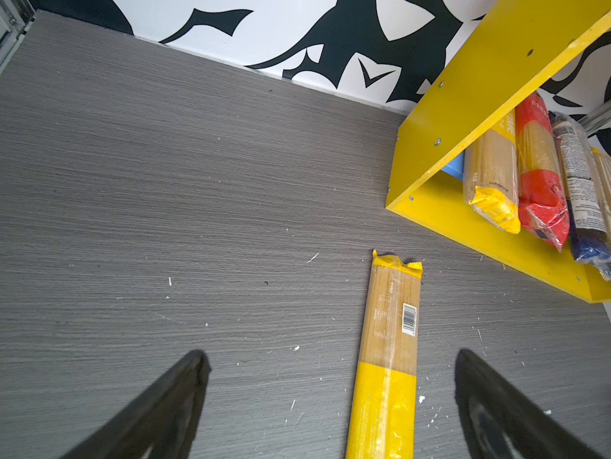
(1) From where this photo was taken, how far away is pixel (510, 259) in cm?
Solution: 47.6 cm
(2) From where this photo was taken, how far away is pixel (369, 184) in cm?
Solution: 46.6 cm
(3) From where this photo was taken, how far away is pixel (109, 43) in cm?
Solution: 43.1 cm
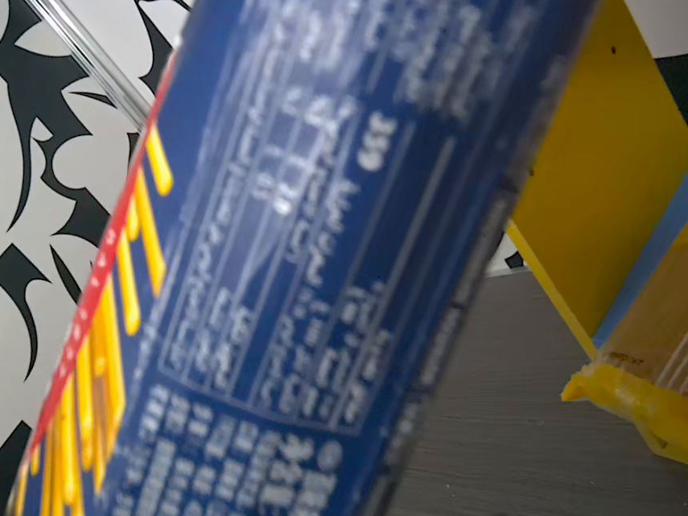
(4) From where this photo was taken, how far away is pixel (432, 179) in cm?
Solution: 6.0 cm
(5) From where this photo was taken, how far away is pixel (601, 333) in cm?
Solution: 45.7 cm
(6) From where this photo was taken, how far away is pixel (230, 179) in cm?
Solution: 6.0 cm
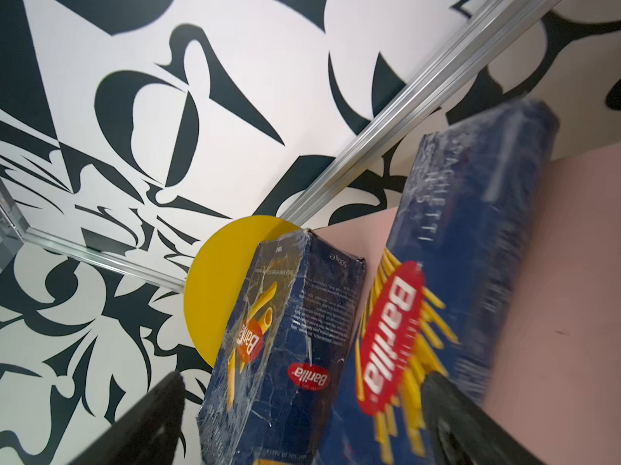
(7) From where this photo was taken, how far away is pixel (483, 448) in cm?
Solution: 6.5 cm
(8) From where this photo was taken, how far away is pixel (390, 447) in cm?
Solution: 12.7 cm
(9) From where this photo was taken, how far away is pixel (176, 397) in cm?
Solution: 8.2 cm
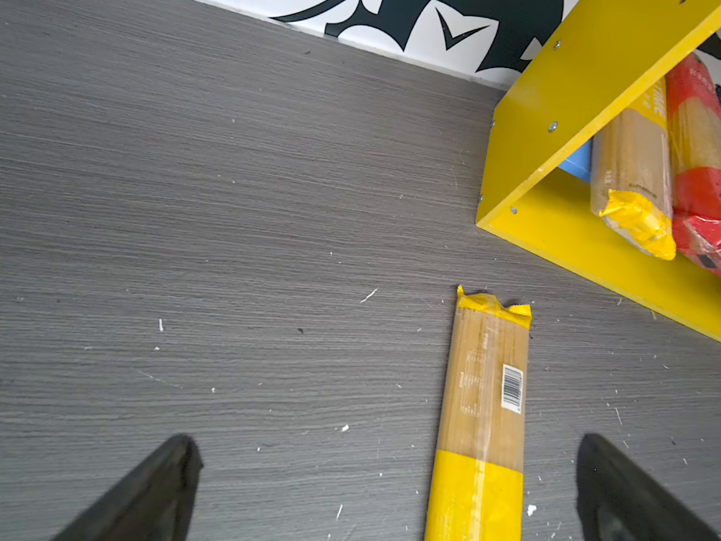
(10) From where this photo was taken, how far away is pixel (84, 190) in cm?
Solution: 36.3 cm
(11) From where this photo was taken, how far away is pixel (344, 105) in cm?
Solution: 48.0 cm
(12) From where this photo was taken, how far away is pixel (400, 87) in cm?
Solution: 51.7 cm
